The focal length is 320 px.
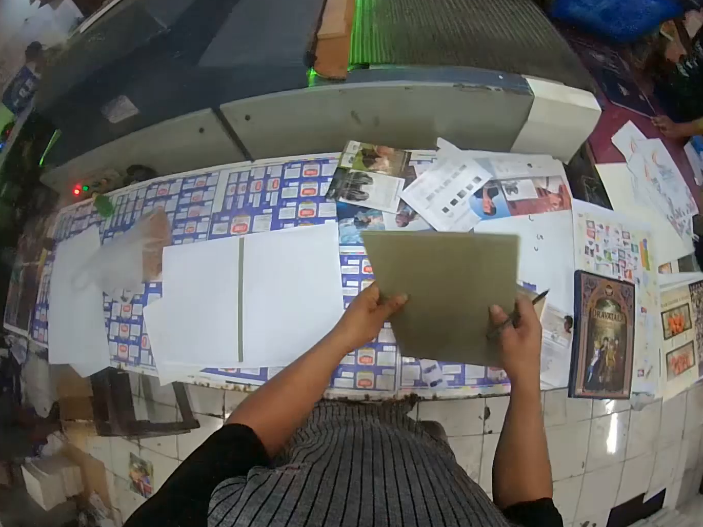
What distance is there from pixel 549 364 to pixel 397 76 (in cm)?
74.7

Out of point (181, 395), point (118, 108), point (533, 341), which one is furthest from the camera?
point (181, 395)

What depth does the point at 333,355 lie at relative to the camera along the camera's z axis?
441mm

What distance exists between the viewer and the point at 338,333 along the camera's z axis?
1.497ft

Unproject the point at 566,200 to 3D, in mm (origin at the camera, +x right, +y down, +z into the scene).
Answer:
(567, -175, 684)

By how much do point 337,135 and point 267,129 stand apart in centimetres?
19.1

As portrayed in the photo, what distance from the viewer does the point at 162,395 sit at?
1345mm

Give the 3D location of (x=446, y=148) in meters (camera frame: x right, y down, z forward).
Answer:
(0.251, -0.308, 0.776)

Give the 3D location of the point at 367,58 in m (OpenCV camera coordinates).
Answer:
(0.043, -0.573, 0.745)

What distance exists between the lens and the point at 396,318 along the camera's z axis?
52.0cm

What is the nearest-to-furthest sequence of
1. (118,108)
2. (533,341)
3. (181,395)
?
(533,341)
(118,108)
(181,395)

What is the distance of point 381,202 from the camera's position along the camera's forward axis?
0.734m

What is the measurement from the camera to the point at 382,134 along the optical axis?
0.788 metres

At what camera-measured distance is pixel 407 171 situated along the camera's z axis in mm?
756

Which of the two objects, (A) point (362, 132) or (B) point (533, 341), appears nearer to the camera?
(B) point (533, 341)

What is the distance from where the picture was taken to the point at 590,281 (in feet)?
1.919

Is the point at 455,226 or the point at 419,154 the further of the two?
the point at 419,154

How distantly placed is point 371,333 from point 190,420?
50.66 inches

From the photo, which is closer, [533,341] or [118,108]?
[533,341]

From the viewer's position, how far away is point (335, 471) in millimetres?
426

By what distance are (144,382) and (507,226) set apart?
1.855 metres

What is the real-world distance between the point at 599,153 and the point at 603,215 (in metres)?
0.228

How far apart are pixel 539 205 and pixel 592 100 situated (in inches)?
14.41
